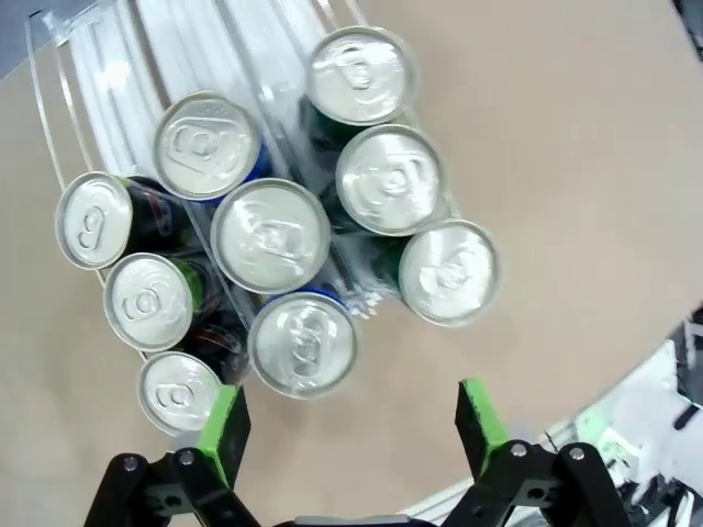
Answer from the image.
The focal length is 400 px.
Question: Where along the depth axis is the spot at column 639, row 344, counting from the camera (centimeters)? No need to be exact.
Answer: 37 cm

Question: Determine whether the rack at column 82, row 66 is located at a distance greater than 10 cm from the camera.
Answer: Yes

Question: Estimate depth: the spot at column 165, row 68. Use centimeters. No need to be exact.
Answer: 28 cm

